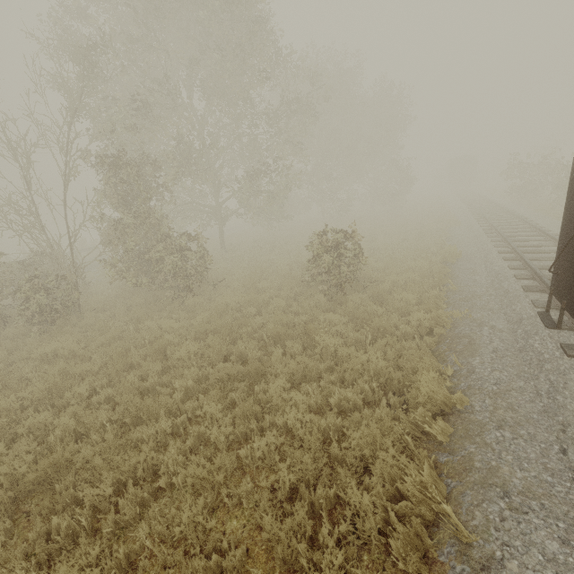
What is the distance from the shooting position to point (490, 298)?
7.63 m

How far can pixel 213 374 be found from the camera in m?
5.96

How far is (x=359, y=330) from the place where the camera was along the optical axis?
7945 mm

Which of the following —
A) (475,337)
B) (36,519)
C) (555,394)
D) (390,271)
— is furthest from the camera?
(390,271)

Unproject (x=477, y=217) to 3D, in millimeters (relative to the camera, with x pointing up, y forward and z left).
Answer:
(4647, 19188, -12742)

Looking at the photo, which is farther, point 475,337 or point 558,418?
point 475,337

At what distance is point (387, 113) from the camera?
26688 mm

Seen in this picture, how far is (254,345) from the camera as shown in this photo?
7.16 meters

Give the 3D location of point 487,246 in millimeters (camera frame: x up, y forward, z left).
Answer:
(1718, 12086, -8441)

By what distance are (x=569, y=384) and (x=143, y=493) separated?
6.24 m

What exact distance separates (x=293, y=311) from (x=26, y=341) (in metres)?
8.55

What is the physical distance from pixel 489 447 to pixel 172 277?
1073 centimetres

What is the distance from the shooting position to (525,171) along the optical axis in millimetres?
23266

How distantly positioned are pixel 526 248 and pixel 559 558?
37.7ft

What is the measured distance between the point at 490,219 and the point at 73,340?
21.7m

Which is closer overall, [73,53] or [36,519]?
[36,519]

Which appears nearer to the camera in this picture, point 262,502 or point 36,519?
point 262,502

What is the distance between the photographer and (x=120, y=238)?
10.6m

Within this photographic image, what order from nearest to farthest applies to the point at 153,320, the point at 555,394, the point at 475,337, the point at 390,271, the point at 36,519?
the point at 36,519
the point at 555,394
the point at 475,337
the point at 153,320
the point at 390,271

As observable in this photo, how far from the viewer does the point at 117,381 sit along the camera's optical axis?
6.75 metres

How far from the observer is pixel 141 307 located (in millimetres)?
10672

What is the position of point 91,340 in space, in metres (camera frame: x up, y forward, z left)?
(-1.60, 8.62, 5.86)

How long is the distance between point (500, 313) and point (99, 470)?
333 inches
